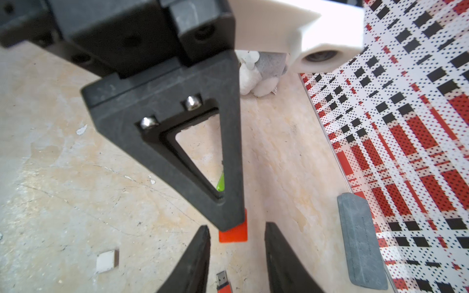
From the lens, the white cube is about 18.6 centimeters away.
